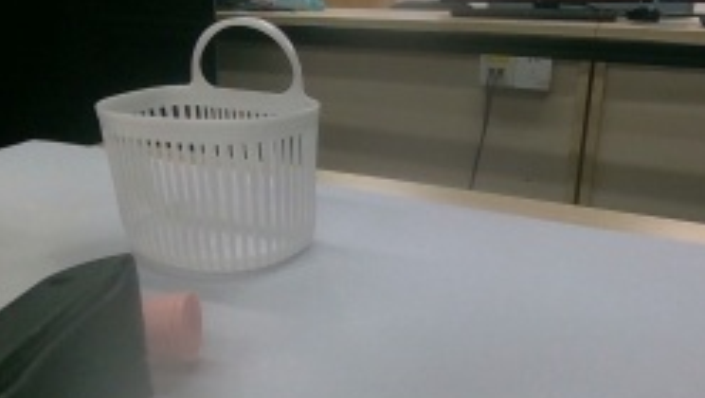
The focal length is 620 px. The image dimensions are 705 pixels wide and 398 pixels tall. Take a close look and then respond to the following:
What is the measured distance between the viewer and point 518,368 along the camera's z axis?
273 mm

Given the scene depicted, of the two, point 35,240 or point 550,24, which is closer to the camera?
point 35,240

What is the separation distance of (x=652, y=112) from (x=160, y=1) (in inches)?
44.82

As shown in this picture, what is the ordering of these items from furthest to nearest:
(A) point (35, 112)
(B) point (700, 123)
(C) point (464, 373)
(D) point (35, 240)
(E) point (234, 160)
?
(B) point (700, 123) > (A) point (35, 112) > (D) point (35, 240) > (E) point (234, 160) > (C) point (464, 373)

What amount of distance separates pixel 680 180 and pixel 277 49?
1121 millimetres

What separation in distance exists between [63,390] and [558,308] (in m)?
0.295

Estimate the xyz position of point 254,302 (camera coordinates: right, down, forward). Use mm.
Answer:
(-53, 57, 340)

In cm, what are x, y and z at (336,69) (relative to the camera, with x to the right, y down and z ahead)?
(-3.9, -35.2, 171.5)

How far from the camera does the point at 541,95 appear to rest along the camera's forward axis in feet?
4.890

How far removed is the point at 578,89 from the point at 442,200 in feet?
3.385

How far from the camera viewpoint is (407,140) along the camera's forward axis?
1684mm

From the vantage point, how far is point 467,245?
40.4 cm

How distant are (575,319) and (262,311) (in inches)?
6.50

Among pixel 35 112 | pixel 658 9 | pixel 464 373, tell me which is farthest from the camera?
pixel 658 9

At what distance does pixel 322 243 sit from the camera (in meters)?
0.413

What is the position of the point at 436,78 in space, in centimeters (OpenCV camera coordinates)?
(21.8, -30.9, 159.4)

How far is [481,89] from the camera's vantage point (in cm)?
154.9

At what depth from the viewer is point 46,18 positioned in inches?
49.97

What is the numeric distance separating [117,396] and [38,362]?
0.060ft

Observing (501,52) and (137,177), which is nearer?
(137,177)

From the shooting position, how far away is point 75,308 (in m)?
0.074

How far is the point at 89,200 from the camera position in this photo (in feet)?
1.653

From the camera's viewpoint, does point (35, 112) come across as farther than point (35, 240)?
Yes
